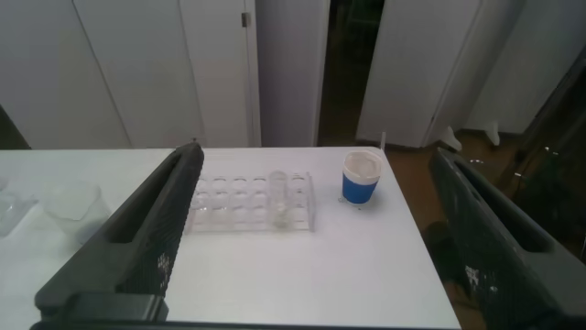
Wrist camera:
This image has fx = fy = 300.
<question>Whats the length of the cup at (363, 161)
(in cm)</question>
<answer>10.6 cm</answer>
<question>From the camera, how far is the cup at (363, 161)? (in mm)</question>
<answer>572 mm</answer>
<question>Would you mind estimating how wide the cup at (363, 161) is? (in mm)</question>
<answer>64 mm</answer>
